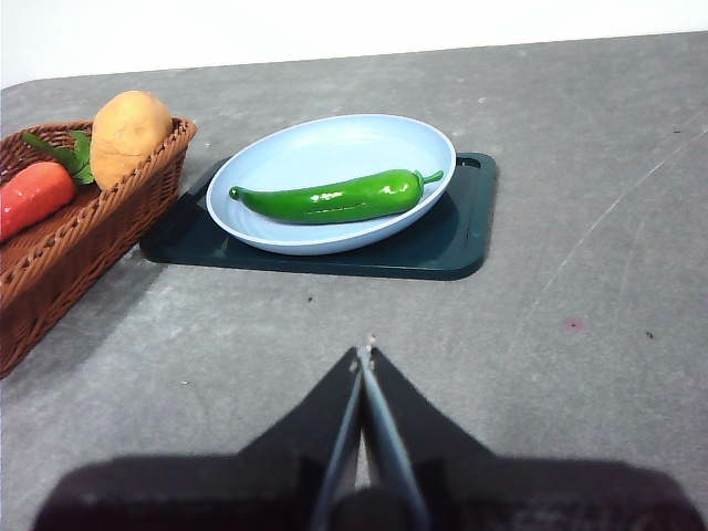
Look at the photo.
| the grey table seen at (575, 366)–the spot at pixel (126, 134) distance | 355 millimeters |
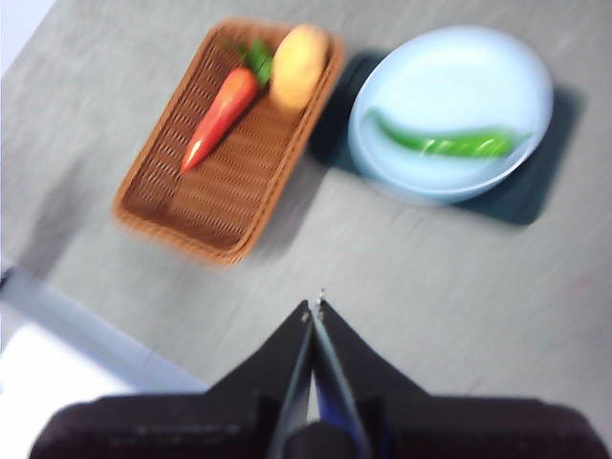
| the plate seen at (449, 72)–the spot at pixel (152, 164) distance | 360 millimeters |
